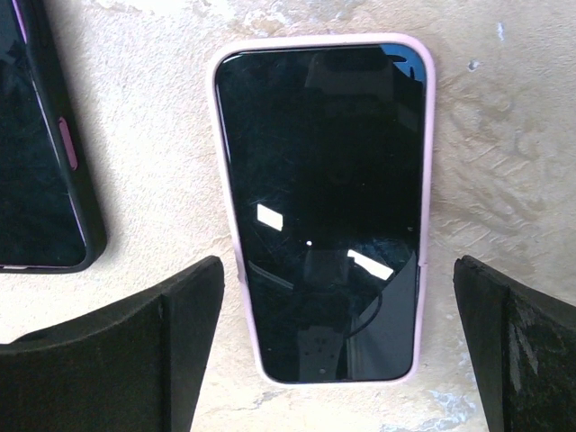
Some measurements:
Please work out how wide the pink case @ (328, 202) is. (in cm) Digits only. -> 7.4
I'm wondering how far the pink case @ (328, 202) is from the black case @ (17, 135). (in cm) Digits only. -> 11.0
